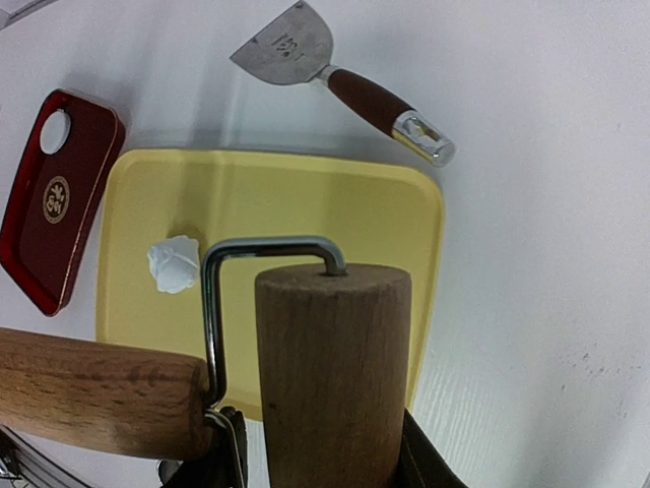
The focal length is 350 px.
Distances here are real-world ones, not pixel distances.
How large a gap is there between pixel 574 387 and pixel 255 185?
1.075 ft

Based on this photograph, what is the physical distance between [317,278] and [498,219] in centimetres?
22.8

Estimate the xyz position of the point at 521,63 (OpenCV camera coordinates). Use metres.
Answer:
(0.178, -0.158, 0.243)

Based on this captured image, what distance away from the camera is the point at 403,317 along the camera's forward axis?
0.216ft

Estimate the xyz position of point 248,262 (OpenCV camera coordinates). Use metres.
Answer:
(-0.057, 0.015, 0.281)

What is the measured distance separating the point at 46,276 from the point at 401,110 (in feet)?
1.371

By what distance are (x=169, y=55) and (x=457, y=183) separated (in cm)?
30.8

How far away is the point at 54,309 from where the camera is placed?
1.028 feet

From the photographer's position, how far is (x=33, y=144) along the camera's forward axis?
332 millimetres

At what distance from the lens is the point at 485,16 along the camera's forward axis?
0.249 meters

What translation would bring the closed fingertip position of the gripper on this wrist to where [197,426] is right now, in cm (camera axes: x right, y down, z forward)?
(-2.8, -1.3, -3.0)

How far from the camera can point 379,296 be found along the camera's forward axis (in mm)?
62

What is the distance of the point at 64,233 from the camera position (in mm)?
327

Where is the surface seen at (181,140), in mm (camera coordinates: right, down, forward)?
(-127, -96, 300)

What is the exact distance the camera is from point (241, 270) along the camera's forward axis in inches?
11.12

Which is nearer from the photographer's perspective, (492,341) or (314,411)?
(314,411)

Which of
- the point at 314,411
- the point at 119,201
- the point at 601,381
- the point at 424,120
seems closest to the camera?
the point at 314,411

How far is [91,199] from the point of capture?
0.302 meters

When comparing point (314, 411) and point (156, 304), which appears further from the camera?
point (156, 304)

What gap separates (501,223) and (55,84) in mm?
544

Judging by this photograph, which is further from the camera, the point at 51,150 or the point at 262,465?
the point at 51,150

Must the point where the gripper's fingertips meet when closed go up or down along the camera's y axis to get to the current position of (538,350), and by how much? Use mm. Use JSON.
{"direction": "down", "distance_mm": 35}

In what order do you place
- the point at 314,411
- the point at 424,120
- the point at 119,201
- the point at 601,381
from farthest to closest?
the point at 119,201
the point at 601,381
the point at 424,120
the point at 314,411

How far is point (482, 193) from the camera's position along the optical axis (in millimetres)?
250

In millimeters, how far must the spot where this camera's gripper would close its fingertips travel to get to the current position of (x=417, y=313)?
179

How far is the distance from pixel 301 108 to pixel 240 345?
20.5cm

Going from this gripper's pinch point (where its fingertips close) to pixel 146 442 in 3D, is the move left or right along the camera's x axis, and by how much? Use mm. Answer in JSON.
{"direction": "left", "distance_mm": 38}
